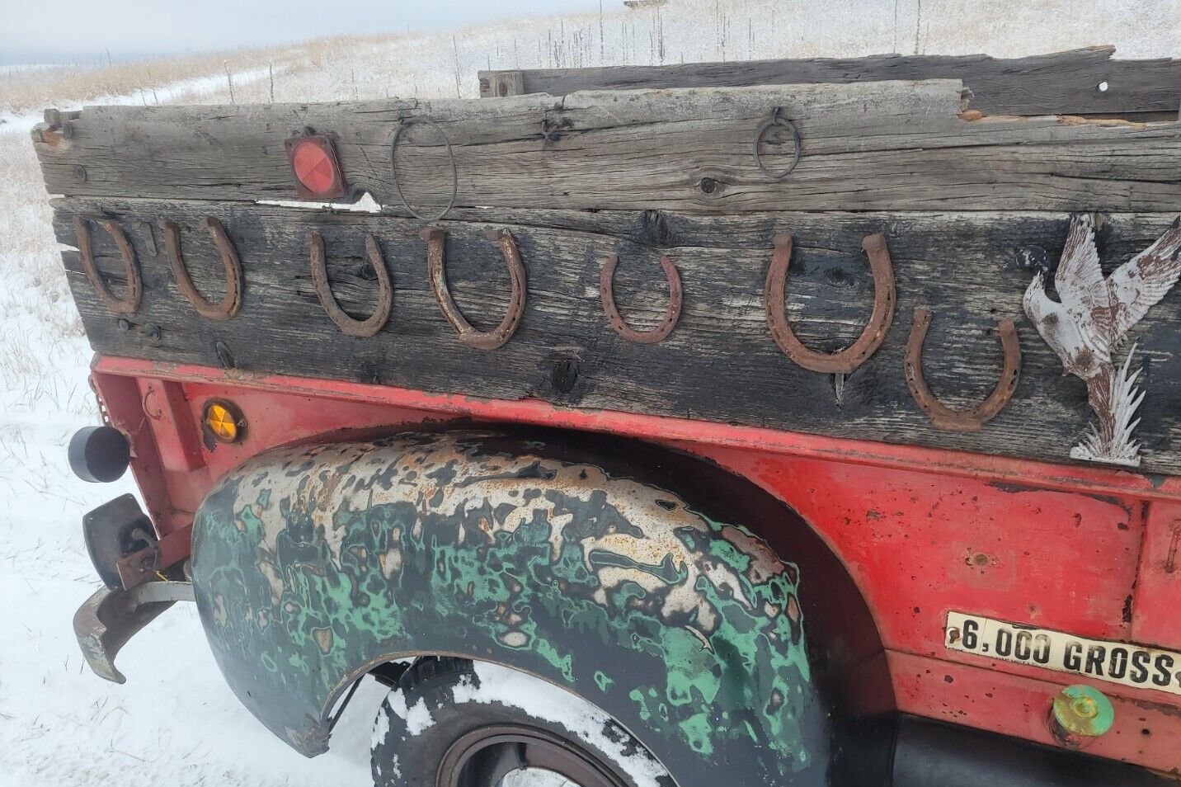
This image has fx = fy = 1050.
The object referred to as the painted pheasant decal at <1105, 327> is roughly 0.3 meters long.
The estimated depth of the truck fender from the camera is 1.7 meters.
